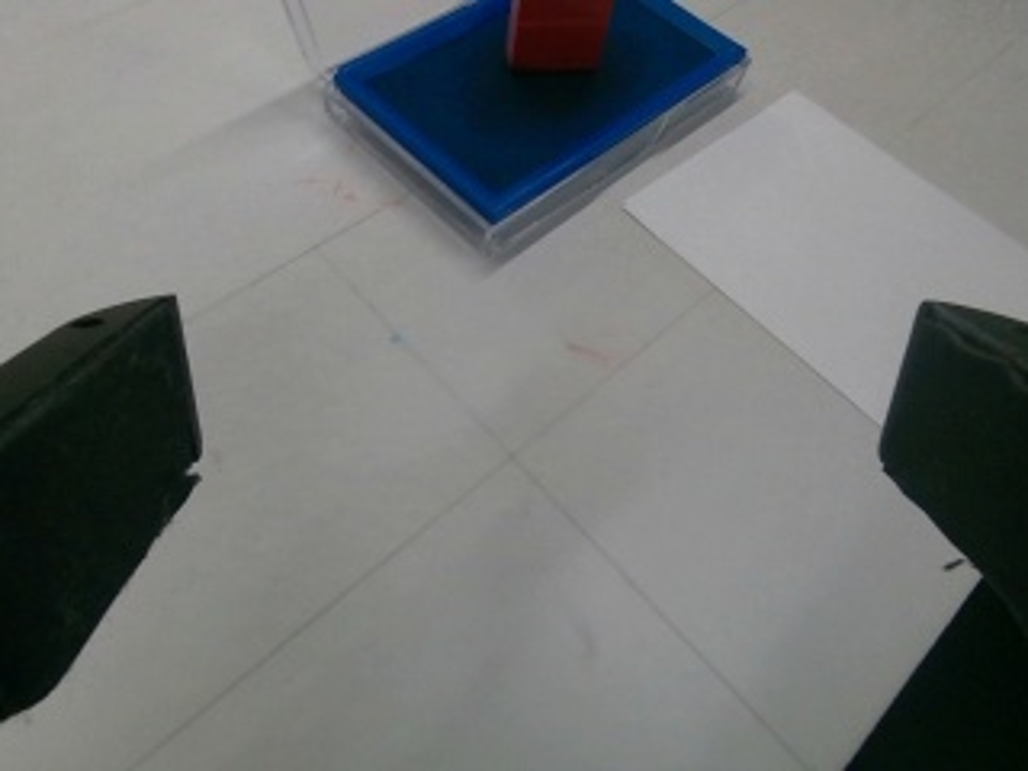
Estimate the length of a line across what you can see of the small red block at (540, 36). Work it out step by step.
Actual span ≈ 3.5 cm
Endpoints: (505, 36), (605, 36)
Span in pixels = 605 - 505 = 100 px
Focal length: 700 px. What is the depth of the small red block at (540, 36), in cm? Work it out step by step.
Distance = focal length · actual span / span in pixels = 700 · 3.5 / 100 = 24.5 cm
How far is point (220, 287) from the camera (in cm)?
21.0
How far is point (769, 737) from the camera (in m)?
0.16
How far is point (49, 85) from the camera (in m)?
0.24
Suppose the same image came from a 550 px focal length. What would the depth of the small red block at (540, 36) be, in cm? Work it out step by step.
Distance = focal length · actual span / span in pixels = 550 · 3.5 / 100 = 19.2 cm
